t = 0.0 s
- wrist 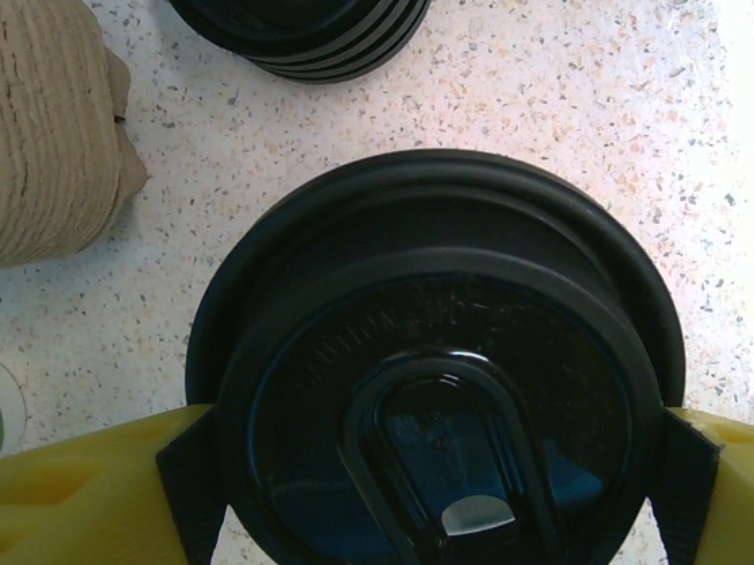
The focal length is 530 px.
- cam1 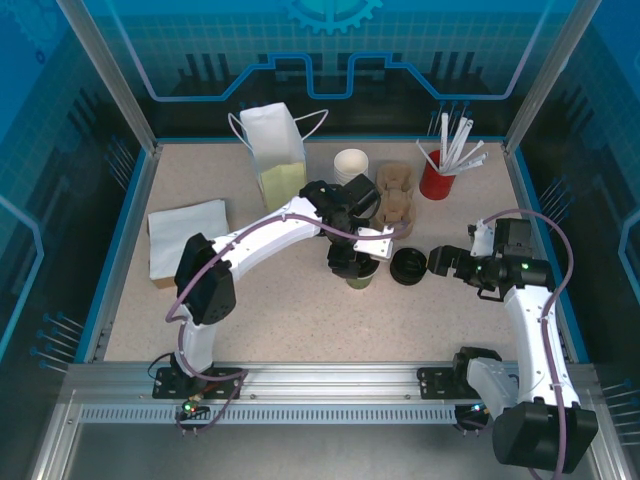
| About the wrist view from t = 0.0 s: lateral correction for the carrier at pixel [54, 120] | Left: 0.12 m |
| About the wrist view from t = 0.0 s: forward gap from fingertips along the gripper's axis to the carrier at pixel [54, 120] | 0.09 m |
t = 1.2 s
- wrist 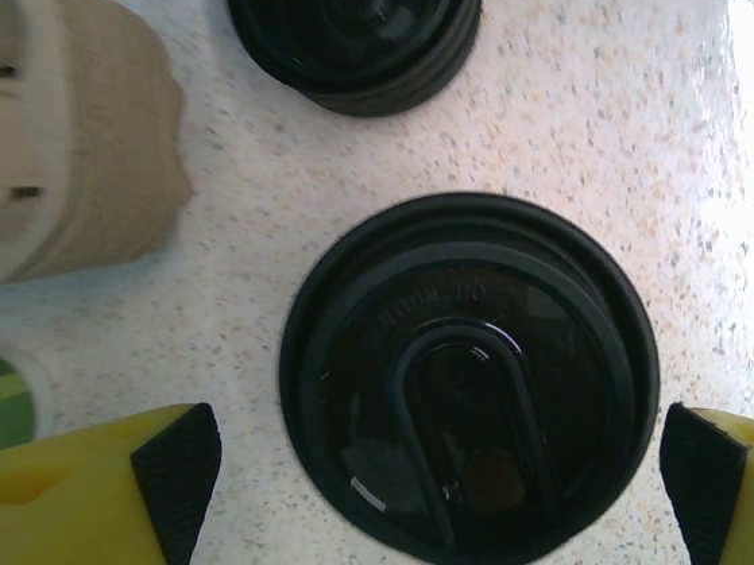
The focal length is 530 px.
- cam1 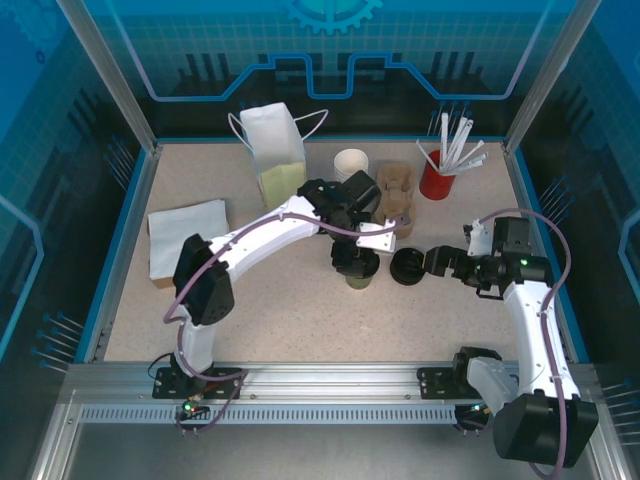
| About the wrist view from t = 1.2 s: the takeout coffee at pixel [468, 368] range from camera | 0.11 m |
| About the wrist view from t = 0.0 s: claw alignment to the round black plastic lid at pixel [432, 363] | Left: 0.00 m and up: 0.02 m |
